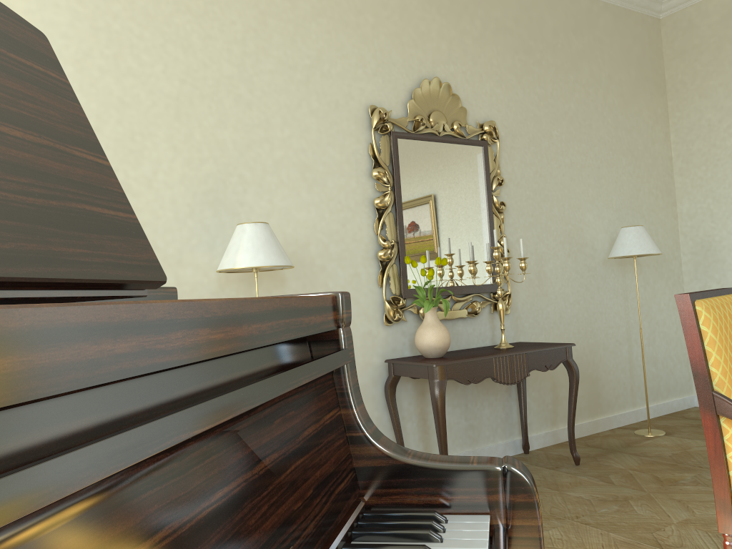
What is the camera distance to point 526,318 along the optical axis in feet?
14.9

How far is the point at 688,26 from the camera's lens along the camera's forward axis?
5533mm

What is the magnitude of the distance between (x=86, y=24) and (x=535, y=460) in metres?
3.66

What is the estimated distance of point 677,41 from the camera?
562 cm

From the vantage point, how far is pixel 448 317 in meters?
4.11

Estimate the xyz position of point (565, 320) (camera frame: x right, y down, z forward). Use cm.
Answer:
(150, 35, 477)

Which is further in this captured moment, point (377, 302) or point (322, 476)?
point (377, 302)

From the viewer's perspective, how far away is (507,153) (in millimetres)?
4565

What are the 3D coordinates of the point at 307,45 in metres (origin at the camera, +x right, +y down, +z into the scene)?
(-0.34, -1.35, 3.73)

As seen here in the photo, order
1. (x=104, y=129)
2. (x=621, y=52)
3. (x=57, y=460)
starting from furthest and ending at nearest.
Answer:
(x=621, y=52) > (x=104, y=129) > (x=57, y=460)

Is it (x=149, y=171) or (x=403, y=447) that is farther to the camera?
(x=149, y=171)

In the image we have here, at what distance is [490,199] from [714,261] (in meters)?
2.40

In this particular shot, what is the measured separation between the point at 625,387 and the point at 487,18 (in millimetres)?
3065

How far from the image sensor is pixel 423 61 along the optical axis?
166 inches

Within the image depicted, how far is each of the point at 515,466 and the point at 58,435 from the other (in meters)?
0.61

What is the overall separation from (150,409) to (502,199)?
13.9 feet

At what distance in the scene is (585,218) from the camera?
4.99 meters

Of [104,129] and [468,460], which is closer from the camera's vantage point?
[468,460]

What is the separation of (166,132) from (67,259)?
301cm

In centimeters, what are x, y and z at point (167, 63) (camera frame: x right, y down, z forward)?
(-102, -109, 327)

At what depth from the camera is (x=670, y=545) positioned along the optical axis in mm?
2722

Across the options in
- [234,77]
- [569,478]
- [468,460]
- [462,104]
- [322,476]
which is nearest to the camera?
[322,476]

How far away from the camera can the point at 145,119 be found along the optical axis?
3193 mm
